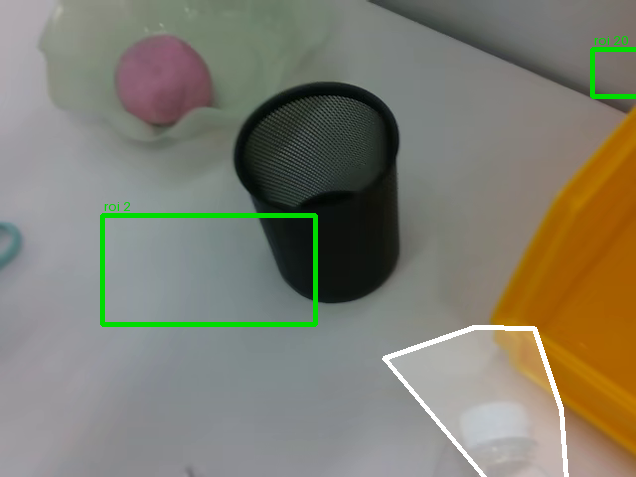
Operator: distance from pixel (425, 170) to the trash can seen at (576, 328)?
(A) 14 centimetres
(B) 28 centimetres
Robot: (A)
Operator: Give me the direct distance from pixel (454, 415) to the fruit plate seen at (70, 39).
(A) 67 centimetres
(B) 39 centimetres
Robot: (B)
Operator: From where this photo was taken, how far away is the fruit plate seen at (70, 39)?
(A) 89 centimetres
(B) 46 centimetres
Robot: (B)
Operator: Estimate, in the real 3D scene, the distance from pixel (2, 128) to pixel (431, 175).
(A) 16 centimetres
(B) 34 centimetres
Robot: (B)
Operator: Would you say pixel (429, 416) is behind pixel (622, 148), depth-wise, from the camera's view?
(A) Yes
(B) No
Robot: (A)
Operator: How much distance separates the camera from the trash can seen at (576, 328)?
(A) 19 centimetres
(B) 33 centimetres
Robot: (B)
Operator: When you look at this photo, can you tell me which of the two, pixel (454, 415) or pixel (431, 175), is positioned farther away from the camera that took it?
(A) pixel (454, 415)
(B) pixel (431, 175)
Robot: (B)
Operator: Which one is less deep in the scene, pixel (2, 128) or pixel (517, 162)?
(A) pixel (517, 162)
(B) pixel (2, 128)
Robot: (A)
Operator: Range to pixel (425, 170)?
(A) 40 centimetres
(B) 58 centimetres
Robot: (A)
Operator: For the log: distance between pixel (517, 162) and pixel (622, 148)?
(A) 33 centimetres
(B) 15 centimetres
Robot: (B)
